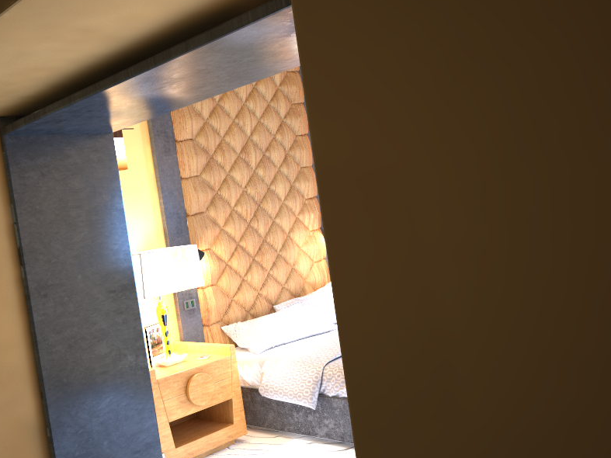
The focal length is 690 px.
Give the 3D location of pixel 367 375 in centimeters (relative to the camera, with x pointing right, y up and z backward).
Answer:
(10, -23, -109)

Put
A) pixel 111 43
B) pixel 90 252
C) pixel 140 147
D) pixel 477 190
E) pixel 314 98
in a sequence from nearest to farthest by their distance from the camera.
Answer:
1. pixel 477 190
2. pixel 314 98
3. pixel 111 43
4. pixel 90 252
5. pixel 140 147

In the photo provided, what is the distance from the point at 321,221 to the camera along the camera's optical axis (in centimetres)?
644

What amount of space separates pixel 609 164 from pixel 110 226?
10.1 feet

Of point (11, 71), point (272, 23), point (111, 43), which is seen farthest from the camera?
point (11, 71)

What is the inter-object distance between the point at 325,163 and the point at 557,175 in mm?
375

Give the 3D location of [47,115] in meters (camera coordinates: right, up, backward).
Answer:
(-1.09, 0.48, -2.88)

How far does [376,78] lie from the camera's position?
101cm

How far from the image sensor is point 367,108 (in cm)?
103

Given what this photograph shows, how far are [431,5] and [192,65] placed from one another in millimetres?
1563

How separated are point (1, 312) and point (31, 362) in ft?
0.93

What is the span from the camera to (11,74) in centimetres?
248

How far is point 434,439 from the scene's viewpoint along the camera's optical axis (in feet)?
3.34

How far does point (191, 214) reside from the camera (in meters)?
5.40

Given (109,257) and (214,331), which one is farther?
(214,331)

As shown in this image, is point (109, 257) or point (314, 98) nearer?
point (314, 98)

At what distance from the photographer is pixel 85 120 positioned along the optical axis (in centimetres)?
314

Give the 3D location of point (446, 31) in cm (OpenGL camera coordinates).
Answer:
(19, 26, -92)

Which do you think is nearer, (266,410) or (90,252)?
(90,252)

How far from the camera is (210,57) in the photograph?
2298 millimetres

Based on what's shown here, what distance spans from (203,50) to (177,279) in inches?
105

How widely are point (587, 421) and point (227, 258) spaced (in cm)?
484

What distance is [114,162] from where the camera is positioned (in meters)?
3.61
